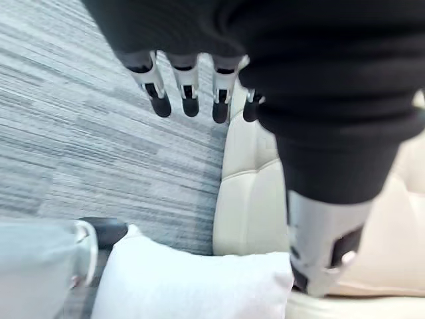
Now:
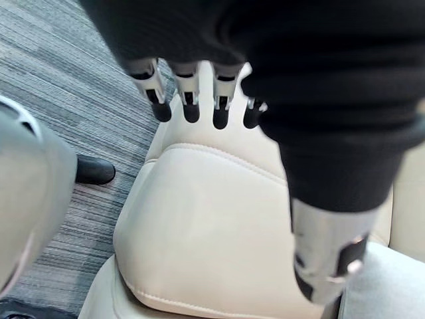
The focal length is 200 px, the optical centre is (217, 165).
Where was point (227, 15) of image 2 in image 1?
on the gripper
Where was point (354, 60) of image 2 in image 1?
on the gripper
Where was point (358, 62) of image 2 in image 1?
on the gripper
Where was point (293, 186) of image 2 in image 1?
on the gripper
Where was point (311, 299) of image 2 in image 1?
on the gripper
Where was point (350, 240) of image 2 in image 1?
on the gripper
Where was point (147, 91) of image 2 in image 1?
on the gripper
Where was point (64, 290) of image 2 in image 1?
out of view
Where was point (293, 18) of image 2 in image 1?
on the gripper
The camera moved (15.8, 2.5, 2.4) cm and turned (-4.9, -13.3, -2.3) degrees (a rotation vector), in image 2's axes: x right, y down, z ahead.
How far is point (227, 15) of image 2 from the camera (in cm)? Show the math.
In image 1: it moves with the camera, so can't triangulate
Depth ≈ 5.2 cm
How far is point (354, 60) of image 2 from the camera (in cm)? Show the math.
In image 1: it moves with the camera, so can't triangulate
Depth ≈ 4.4 cm
